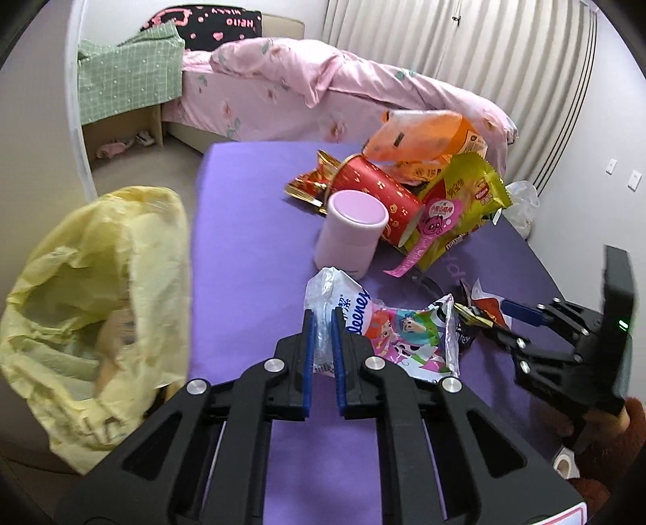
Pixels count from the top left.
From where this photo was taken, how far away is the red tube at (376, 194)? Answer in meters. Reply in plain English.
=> In camera coordinates, the red tube at (376, 194) has a depth of 0.214m.
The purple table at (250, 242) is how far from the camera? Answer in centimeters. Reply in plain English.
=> From where the picture was taken, the purple table at (250, 242) is about 23.3cm away.
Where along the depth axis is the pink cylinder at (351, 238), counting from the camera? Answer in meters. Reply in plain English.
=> The pink cylinder at (351, 238) sits 0.184m from the camera.
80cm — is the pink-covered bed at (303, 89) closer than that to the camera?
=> yep
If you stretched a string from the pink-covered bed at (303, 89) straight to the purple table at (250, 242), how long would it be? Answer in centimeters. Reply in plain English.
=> The distance of the pink-covered bed at (303, 89) from the purple table at (250, 242) is about 59.9cm.
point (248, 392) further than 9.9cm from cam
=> nope
